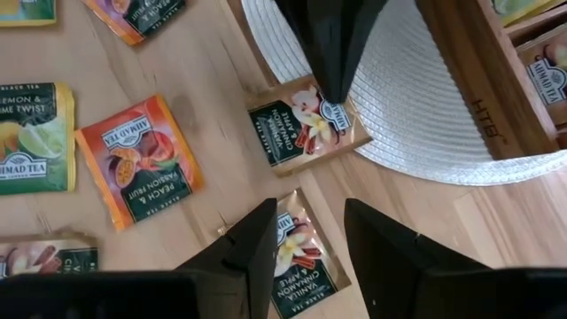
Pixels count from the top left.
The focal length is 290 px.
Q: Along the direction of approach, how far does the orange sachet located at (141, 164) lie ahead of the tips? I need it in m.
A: 0.086
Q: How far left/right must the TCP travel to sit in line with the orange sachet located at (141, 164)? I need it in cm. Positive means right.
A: -11.2
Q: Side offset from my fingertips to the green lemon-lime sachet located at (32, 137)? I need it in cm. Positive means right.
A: -18.3
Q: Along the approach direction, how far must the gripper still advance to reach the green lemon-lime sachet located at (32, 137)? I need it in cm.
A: 8.8
